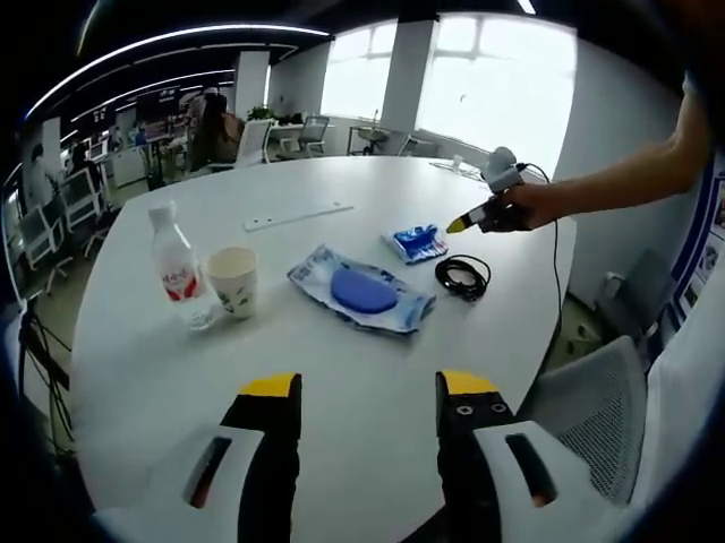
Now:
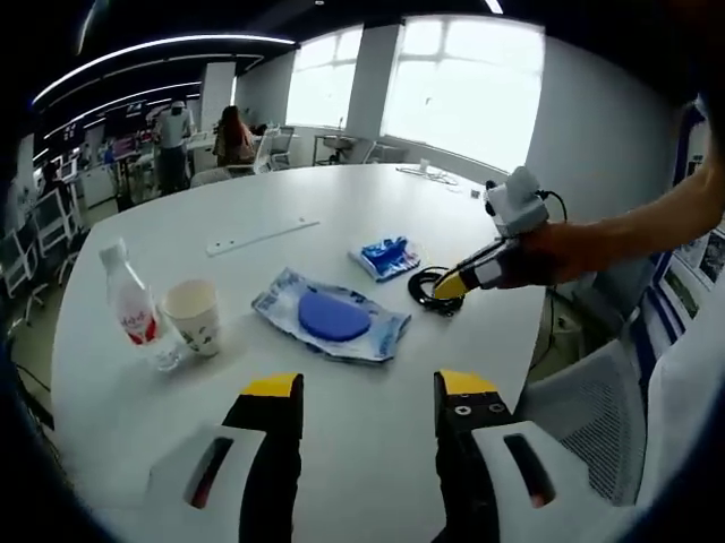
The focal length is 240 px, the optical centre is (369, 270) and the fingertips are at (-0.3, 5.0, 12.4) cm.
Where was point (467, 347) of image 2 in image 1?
[487, 333]
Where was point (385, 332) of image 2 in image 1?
[411, 308]
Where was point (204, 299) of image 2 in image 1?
[245, 263]
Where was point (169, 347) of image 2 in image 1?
[203, 309]
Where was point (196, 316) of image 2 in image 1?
[238, 276]
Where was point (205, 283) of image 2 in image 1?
[246, 250]
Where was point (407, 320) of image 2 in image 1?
[432, 300]
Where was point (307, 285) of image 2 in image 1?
[341, 262]
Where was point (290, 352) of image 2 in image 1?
[320, 320]
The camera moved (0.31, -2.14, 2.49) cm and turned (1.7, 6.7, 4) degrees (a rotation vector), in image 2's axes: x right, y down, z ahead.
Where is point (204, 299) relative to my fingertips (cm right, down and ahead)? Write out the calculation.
Match in image 1: (245, 263)
Lens distortion: too large to triangulate
Estimated depth ≈ 24.3 cm
Right of the camera ≈ -20.2 cm
Down from the camera ≈ 3.6 cm
From the fingertips = (right, down, depth) - fingertips = (-20.2, 3.6, 24.3) - (-0.3, 5.0, 12.4) = (-19.9, -1.4, 11.9) cm
Between the fingers? no
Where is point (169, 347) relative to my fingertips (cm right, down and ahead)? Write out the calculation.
Match in image 1: (203, 309)
Lens distortion: too large to triangulate
Estimated depth ≈ 20.9 cm
Right of the camera ≈ -24.9 cm
Down from the camera ≈ 9.7 cm
From the fingertips = (right, down, depth) - fingertips = (-24.9, 9.7, 20.9) - (-0.3, 5.0, 12.4) = (-24.6, 4.7, 8.5) cm
Between the fingers? no
